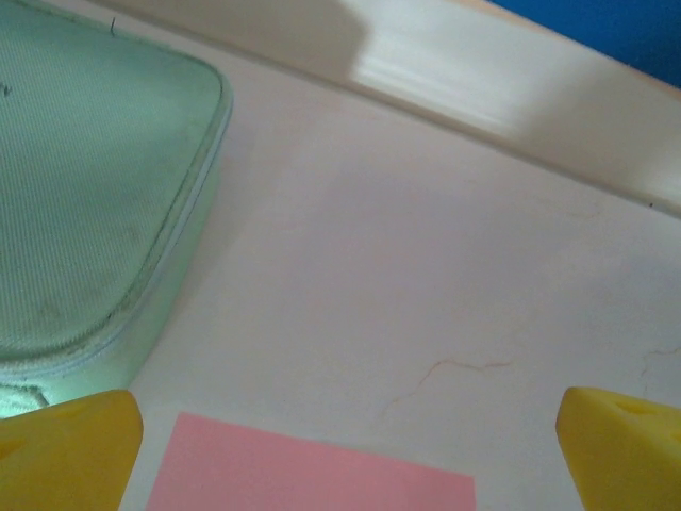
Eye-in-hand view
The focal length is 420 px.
The pink paper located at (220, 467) relative to the end effector axis, up/down, as seen from the wrist camera? A rough figure will do.
=> 13 centimeters down.
Do I correct left or right to get aligned with the pink paper?
=> Left.
In this wrist-cam shot, is the thin crack located at (450, 361) right of the fingers? Reply YES or NO.
=> YES.
